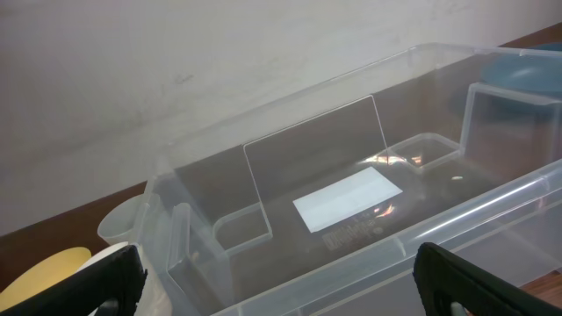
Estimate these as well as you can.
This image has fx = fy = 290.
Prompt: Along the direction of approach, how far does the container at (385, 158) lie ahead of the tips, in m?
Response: 0.31 m.

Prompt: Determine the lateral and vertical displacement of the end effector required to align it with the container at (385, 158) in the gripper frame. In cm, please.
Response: Right by 15 cm, then down by 11 cm.

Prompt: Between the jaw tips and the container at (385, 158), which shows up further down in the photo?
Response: The jaw tips.

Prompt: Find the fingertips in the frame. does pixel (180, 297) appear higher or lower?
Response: Lower.

